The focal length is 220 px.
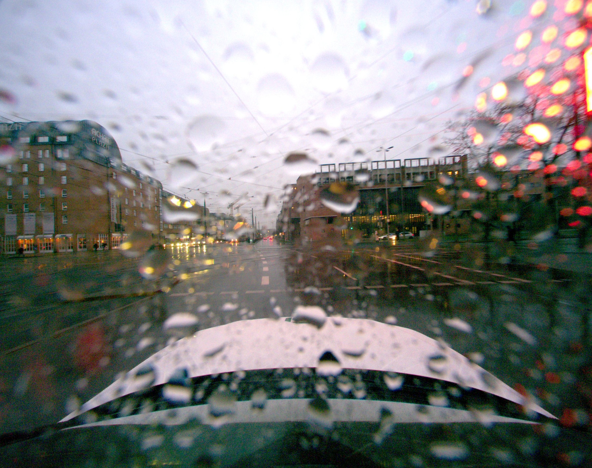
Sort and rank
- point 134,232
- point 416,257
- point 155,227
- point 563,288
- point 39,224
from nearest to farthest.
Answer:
point 563,288 < point 416,257 < point 39,224 < point 134,232 < point 155,227

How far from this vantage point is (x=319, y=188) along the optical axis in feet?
194

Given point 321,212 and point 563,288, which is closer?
point 563,288

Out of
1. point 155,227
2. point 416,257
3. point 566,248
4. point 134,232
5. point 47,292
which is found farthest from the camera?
point 155,227

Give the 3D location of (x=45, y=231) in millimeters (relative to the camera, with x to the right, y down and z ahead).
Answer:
(-48051, -213, 41776)

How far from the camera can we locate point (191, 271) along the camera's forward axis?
38.0 ft

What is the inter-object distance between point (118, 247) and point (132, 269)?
54769 millimetres

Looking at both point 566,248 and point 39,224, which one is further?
point 39,224

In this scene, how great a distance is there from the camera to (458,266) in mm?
9913

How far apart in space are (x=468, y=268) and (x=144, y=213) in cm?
7939

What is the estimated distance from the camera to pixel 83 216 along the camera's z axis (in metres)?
46.5

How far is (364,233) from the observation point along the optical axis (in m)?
55.8

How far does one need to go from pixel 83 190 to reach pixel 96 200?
2.95 m

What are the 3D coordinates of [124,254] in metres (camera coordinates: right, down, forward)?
(-39.84, 4.81, 50.23)

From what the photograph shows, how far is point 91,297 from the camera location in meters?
6.10

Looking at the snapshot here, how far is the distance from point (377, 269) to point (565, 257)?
10.4 meters

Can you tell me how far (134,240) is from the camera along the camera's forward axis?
61.6m

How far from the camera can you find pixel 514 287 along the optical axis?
240 inches

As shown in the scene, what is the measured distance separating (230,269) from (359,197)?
165 feet

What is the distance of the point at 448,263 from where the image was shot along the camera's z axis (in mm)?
10780

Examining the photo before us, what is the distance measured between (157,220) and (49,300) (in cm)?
7842

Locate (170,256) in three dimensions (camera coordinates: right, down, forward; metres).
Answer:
(-4.66, 0.85, 7.97)

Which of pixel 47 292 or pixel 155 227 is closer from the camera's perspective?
pixel 47 292
